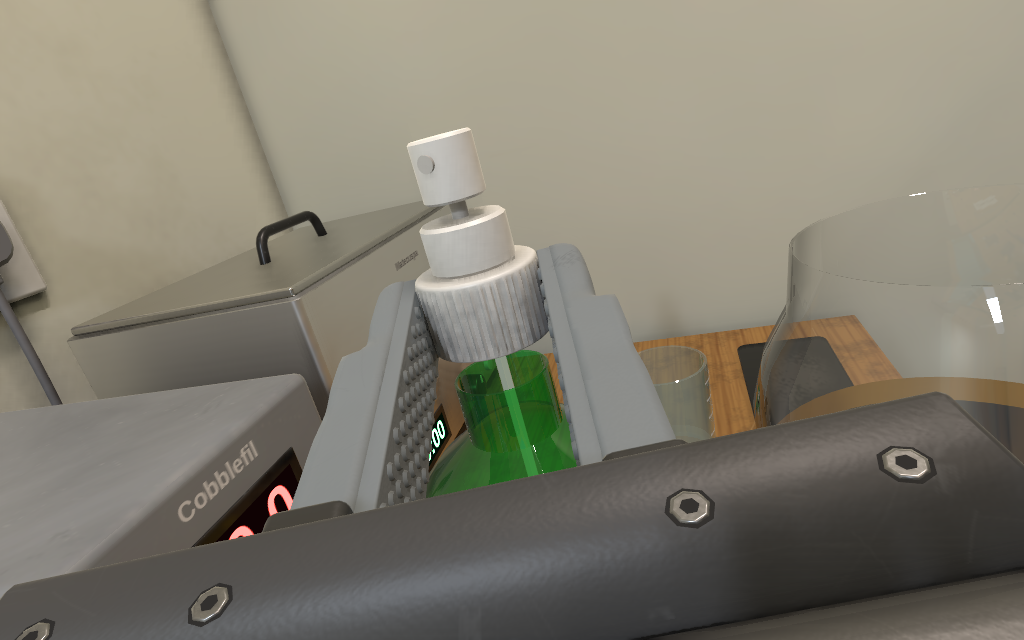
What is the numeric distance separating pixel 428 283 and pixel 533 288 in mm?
25

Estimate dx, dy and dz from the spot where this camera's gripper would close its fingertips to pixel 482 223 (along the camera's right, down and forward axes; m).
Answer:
(0.000, -0.015, -0.021)

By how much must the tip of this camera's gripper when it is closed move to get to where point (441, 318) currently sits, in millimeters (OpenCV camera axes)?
(-10, 6, -16)

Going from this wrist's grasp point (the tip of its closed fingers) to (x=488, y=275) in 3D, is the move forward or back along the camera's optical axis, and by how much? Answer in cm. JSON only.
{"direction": "back", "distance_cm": 2.1}

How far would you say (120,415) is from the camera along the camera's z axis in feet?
0.887

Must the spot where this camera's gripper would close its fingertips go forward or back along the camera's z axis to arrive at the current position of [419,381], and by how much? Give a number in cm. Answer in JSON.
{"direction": "back", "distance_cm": 2.5}

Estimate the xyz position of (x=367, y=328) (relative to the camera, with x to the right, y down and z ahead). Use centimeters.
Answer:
(-9.2, 0.5, 37.8)

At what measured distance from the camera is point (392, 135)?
0.605 meters

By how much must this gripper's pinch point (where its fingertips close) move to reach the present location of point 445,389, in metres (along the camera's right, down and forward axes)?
(-0.047, 0.062, 0.323)

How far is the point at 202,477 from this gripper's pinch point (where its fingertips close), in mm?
131

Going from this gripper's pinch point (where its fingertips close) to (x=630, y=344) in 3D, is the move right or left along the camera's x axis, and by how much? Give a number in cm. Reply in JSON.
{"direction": "right", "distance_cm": 2.8}

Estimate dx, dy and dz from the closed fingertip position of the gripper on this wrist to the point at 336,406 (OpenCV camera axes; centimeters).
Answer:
(-2.6, 2.2, -4.3)

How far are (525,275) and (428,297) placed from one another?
23 mm

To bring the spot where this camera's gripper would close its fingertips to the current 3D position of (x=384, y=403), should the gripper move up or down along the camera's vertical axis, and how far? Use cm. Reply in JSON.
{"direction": "down", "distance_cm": 2.1}

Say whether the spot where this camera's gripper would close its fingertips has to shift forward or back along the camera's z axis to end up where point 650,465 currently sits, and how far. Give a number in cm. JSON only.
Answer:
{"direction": "back", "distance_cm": 8.9}

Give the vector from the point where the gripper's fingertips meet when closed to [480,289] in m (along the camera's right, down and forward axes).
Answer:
(0.000, -0.001, -0.023)

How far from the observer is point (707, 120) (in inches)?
20.93

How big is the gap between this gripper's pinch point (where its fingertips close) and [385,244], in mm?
280

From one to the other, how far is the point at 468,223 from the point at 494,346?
0.093ft

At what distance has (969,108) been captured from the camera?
48.3cm
